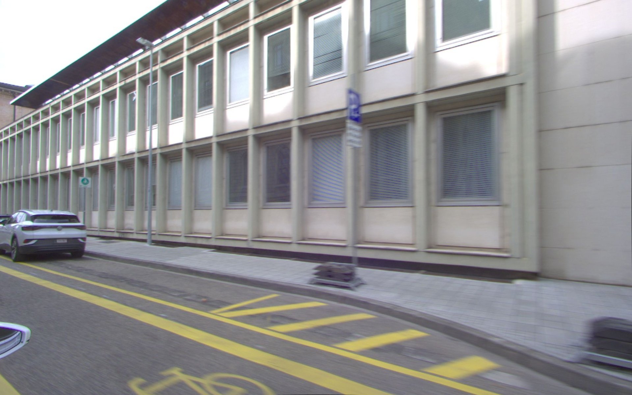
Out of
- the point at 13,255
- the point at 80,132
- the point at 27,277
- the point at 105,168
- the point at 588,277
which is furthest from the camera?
the point at 80,132

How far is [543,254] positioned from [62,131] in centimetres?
2811

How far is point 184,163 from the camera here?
13377 mm

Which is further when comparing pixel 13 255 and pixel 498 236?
pixel 13 255

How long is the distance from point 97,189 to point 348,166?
17.1m

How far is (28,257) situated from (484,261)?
13.8 meters

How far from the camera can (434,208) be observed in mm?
7988

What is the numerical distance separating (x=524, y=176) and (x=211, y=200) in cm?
1063

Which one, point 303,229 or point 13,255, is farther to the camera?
point 13,255

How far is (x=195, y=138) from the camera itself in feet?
44.5

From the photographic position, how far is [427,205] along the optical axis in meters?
7.87

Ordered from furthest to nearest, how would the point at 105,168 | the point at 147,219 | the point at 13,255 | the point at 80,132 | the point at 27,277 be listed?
the point at 80,132, the point at 105,168, the point at 147,219, the point at 13,255, the point at 27,277

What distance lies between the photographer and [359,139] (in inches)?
255

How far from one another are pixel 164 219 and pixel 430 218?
11.7 meters

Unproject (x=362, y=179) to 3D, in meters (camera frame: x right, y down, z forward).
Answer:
(1.31, -0.64, 9.12)

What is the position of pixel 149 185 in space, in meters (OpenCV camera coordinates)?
(-8.11, -0.83, 15.74)

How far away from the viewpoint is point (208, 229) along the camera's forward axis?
508 inches

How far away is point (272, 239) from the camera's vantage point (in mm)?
10769

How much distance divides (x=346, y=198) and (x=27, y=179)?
94.9 feet

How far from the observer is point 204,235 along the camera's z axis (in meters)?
12.9

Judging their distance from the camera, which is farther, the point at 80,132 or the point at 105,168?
the point at 80,132

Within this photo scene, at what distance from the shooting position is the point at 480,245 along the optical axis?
7358 mm

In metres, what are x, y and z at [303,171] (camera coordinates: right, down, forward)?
(-0.40, -0.96, 10.22)
